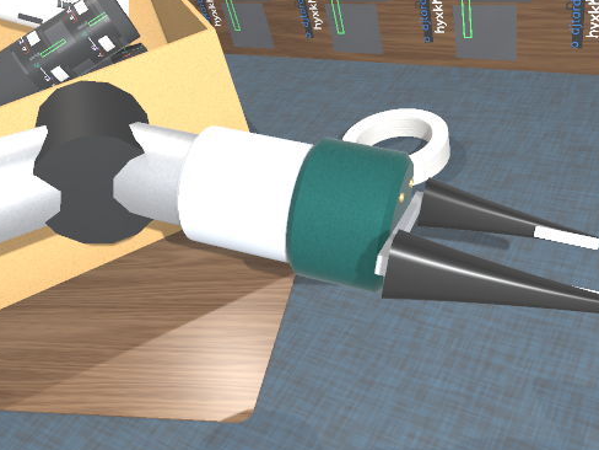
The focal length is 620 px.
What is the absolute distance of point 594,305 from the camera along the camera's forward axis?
0.26 metres

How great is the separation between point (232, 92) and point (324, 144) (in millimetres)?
253

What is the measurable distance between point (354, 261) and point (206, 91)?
11.59 inches

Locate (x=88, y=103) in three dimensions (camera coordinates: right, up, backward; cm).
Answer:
(-12.1, 7.0, -36.8)

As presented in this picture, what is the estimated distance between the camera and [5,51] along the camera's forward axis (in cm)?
66.9

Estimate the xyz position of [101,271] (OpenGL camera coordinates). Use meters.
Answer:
(-0.186, -0.044, -0.593)

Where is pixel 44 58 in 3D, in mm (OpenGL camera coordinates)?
(-262, 171, -663)

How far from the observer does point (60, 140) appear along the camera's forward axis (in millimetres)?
336

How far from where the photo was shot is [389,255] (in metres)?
0.27

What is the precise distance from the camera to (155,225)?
599 millimetres

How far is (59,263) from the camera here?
1.912 ft

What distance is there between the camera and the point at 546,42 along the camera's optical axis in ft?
2.51

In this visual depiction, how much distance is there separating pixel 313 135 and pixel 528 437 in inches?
16.45

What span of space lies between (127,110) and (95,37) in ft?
1.09

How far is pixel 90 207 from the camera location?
35.8cm

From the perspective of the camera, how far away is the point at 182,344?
49.4cm
